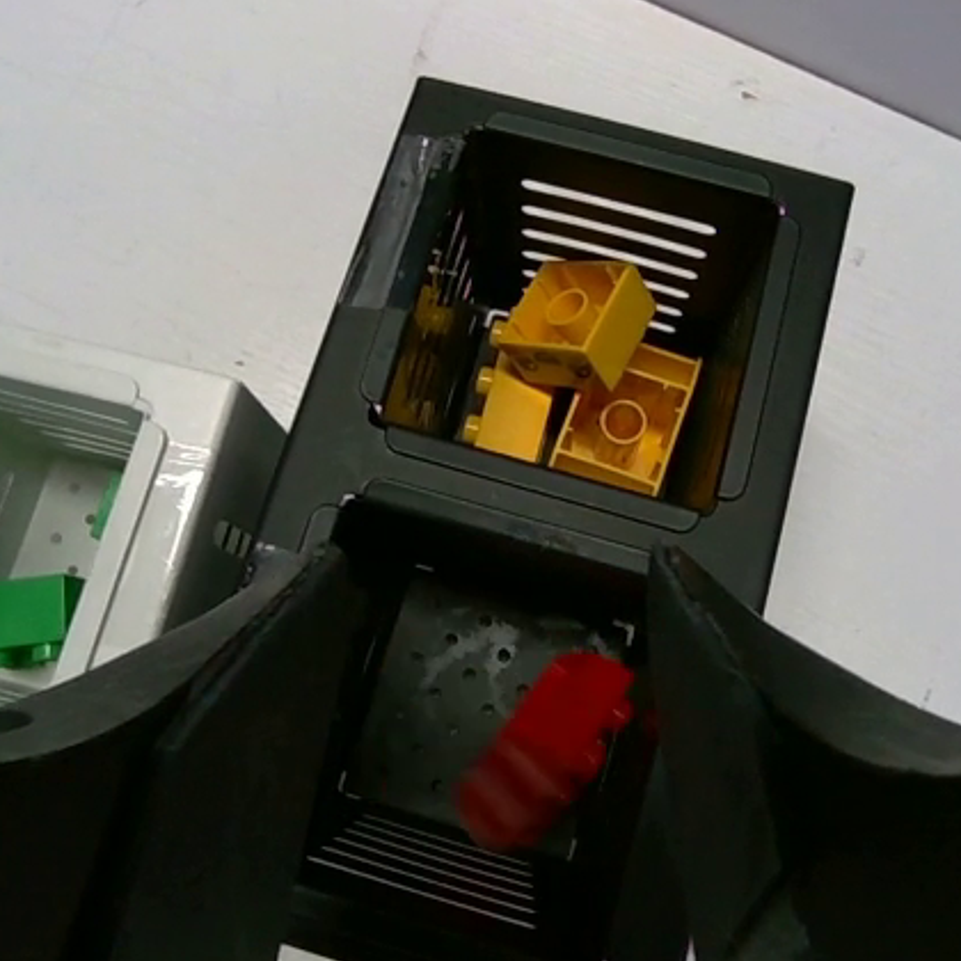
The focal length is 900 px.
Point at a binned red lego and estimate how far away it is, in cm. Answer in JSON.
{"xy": [545, 756], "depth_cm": 24.5}
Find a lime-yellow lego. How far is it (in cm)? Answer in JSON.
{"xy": [582, 316], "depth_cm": 24.6}
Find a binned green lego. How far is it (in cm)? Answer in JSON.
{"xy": [8, 623], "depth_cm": 25.1}
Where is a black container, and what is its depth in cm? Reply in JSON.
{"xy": [575, 923], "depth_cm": 19.1}
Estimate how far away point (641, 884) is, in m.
0.171
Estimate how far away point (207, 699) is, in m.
0.087
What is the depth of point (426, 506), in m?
0.187
